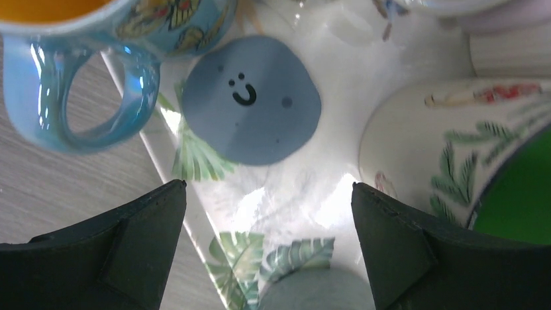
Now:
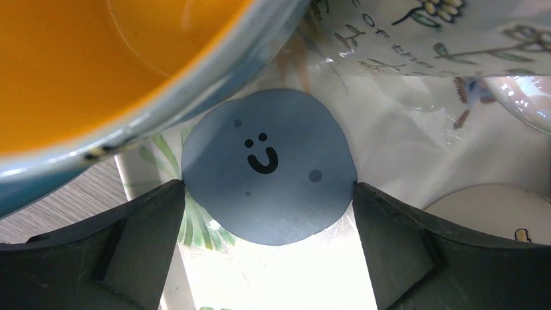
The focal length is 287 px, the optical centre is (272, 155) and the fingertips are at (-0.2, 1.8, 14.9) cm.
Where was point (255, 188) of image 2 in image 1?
[242, 119]
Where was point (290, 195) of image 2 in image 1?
[270, 121]
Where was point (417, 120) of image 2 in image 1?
[352, 39]
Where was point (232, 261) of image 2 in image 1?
[236, 188]
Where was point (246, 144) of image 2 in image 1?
[230, 84]
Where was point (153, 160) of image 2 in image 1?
[159, 116]
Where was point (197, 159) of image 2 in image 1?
[194, 102]
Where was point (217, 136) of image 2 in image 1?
[206, 81]
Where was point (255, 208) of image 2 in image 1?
[245, 136]
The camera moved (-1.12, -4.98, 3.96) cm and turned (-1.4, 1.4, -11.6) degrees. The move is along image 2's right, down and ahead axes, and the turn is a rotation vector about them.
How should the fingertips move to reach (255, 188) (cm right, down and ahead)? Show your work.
Match in image 1: (242, 119)
Lens distortion: small
Corrected for the turn = (242, 119) rotated by (1.4, -1.4, 11.6) degrees = (243, 106)
Shift in y = 106 − 188 = -82 px
Pixels from centre = 106 − 155 = -49 px
Depth = (focal length × move down − pixels from centre × move ahead) / shift = (287 × (-4.98) − (-49) × 3.96) / (-82) = (-1429.26 − (-194.04)) / (-82) = -1235.22 / (-82) = 15.1 cm
Right of the camera = (x − centre x) × depth / focal length = (255 − 272) × 15.1 / 287 = -0.9 cm
Down from the camera = (y − centre y) × depth / focal length = (188 − 155) × 15.1 / 287 = 1.7 cm
Offset = (right, down, depth) − fingertips = (-0.9, 1.7, 15.1) − (-0.2, 1.8, 14.9) = (-0.7, -0.1, 0.2) cm
Would closing now pinch that exact spot? yes
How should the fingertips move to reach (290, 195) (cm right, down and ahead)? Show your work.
Match in image 1: (270, 121)
Lens distortion: small
Corrected for the turn = (270, 121) rotated by (1.4, -1.4, 11.6) degrees = (271, 113)
Shift in y = 113 − 195 = -82 px
Pixels from centre = 113 − 155 = -42 px
Depth = (focal length × move down − pixels from centre × move ahead) / shift = (287 × (-4.98) − (-42) × 3.96) / (-82) = (-1429.26 − (-166.32)) / (-82) = -1262.94 / (-82) = 15.4 cm
Right of the camera = (x − centre x) × depth / focal length = (290 − 272) × 15.4 / 287 = 1.0 cm
Down from the camera = (y − centre y) × depth / focal length = (195 − 155) × 15.4 / 287 = 2.1 cm
Offset = (right, down, depth) − fingertips = (1.0, 2.1, 15.4) − (-0.2, 1.8, 14.9) = (1.2, 0.3, 0.5) cm
Would closing now pinch that exact spot? yes
